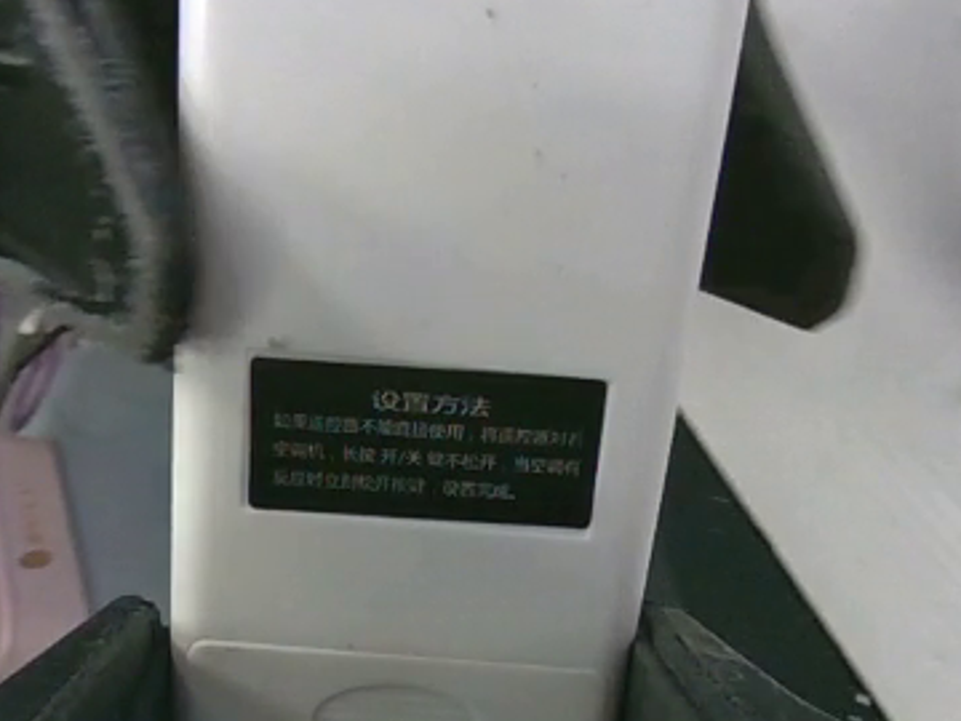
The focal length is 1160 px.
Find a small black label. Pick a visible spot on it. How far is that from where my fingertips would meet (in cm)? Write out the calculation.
Where the fingertips would meet: at (397, 623), depth ≈ 14.9 cm
Small black label: at (377, 441), depth ≈ 12.2 cm
Forward = object depth − fingertip depth = 12.2 − 14.9 = -2.7 cm
Right of the fingertips ≈ -0.2 cm
Down from the fingertips ≈ -2.2 cm
Total distance = √(forward² + right² + down²) = √((-2.7)² + (-0.2)² + (-2.2)²) = 3.5 cm
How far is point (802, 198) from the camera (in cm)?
15.6
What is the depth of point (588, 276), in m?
0.116
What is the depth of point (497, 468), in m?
0.123
